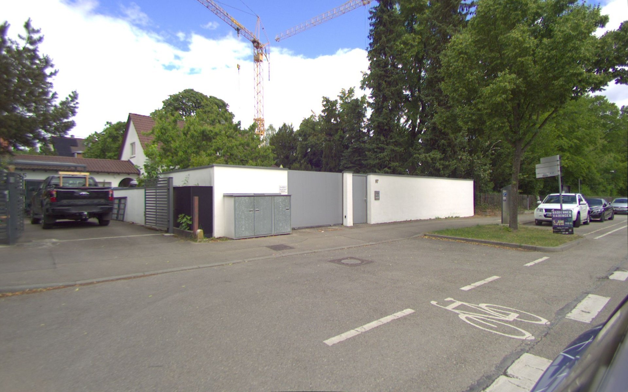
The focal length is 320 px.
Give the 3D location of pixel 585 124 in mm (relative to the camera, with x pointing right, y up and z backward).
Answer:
(27421, 6450, -32316)

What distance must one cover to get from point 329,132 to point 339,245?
24299mm

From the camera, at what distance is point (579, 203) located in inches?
637

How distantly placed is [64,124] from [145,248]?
4139mm

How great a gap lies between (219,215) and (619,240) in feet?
42.1

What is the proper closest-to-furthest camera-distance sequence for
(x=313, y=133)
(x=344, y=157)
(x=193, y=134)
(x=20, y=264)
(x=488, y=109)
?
(x=20, y=264)
(x=488, y=109)
(x=193, y=134)
(x=344, y=157)
(x=313, y=133)

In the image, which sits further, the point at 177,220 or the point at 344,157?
the point at 344,157

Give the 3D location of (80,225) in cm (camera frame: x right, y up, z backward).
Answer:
(-814, -114, -1151)

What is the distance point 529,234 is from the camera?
1078 centimetres

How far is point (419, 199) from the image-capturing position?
16999 mm

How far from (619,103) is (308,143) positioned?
48.8 metres

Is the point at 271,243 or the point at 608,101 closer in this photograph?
the point at 271,243

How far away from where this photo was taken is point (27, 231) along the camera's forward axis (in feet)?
32.4

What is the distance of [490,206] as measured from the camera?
21.5 m

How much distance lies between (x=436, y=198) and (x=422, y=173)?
7.81 feet

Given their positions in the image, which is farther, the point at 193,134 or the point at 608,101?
the point at 608,101

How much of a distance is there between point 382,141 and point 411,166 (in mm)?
5265

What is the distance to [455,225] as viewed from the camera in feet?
42.7

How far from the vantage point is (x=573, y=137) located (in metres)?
30.0

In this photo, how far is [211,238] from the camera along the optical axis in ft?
31.0

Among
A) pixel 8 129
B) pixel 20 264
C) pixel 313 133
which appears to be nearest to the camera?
pixel 20 264

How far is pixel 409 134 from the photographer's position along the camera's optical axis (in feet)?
85.3

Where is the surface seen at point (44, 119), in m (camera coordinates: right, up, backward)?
(-6.98, 1.84, -8.55)
